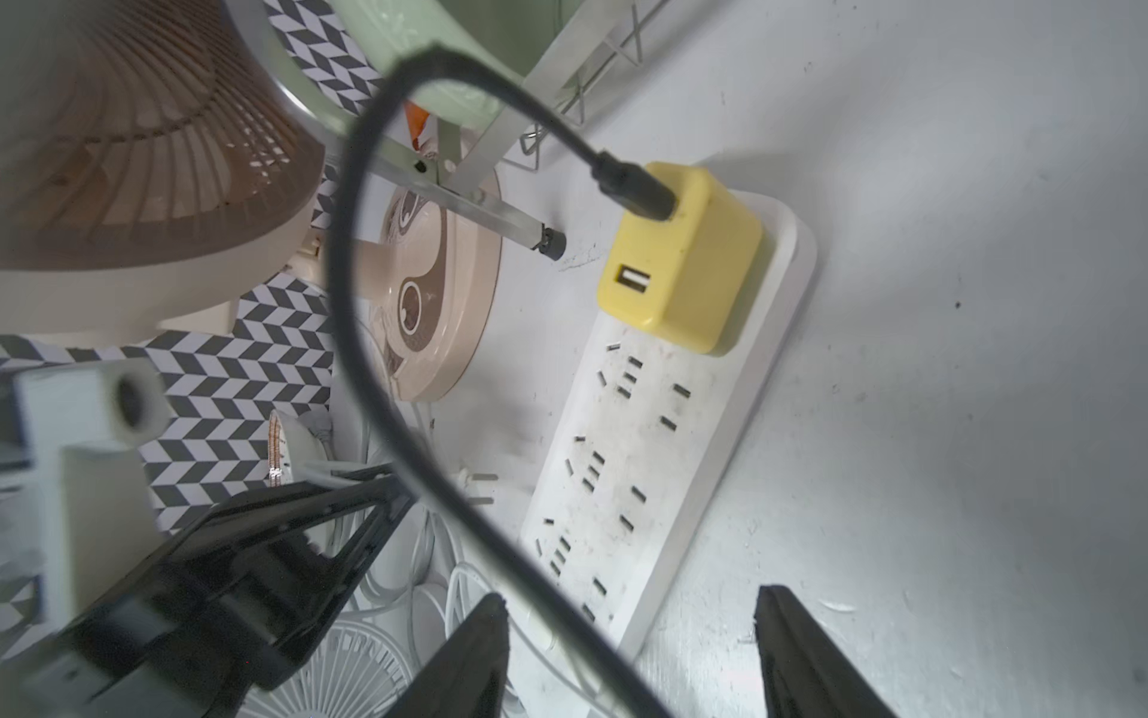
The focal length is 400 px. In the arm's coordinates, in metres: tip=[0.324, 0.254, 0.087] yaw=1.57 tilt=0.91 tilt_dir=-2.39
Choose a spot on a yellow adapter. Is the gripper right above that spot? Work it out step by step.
Yellow adapter: at (671, 280)
Where the gripper would land: (731, 541)
Gap right in the picture ~ 0.015 m (as if seen from straight overhead; perspective puts the point's pixel left of the landing spot)
Gap up in the picture ~ 0.071 m
Picture right, in the arm's axes = (cos(yaw), sin(yaw)) = (cos(1.57), sin(1.57)) = (0.001, 1.000)
Picture up, in the arm's axes = (-sin(yaw), cos(yaw)) = (-1.000, 0.001)
Move = gap right * picture right + gap up * picture up = 0.015 * (0.001, 1.000) + 0.071 * (-1.000, 0.001) = (-0.071, 0.015) m
Goal = tip + move = (0.324, 0.254) + (-0.071, 0.015) = (0.253, 0.269) m
Length of the move = sqrt((-0.071)**2 + 0.015**2) = 0.073 m
Lined up (within 0.02 m)? 0.073 >= 0.02, so no
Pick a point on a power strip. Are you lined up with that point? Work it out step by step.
Power strip: at (655, 414)
Where the gripper would land: (731, 541)
Gap right in the picture ~ -0.018 m
Gap up in the picture ~ 0.043 m
Picture right, in the arm's axes = (cos(yaw), sin(yaw)) = (cos(1.57), sin(1.57)) = (0.001, 1.000)
Picture up, in the arm's axes = (-sin(yaw), cos(yaw)) = (-1.000, 0.001)
Move = gap right * picture right + gap up * picture up = -0.018 * (0.001, 1.000) + 0.043 * (-1.000, 0.001) = (-0.043, -0.018) m
Goal = tip + move = (0.324, 0.254) + (-0.043, -0.018) = (0.281, 0.236) m
Length of the move = sqrt((-0.043)**2 + (-0.018)**2) = 0.047 m
Lined up (within 0.02 m)? 0.047 >= 0.02, so no
